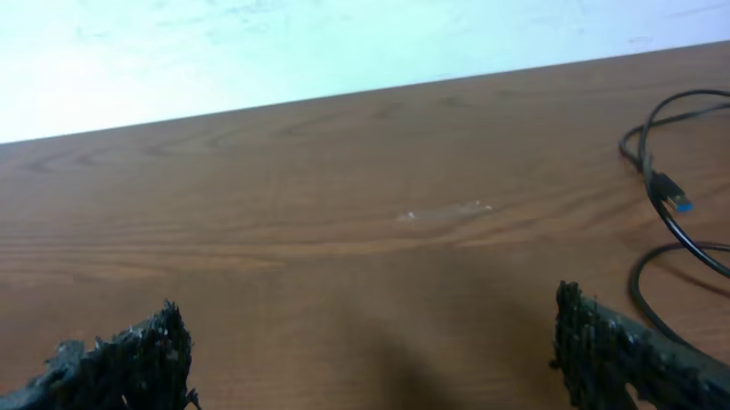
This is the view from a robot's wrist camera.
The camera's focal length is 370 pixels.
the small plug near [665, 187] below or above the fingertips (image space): Above.
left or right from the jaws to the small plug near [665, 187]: Right.
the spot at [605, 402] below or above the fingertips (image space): Below.
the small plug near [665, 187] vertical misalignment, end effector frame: Down by 46 millimeters.
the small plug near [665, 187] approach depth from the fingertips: 218 millimeters.
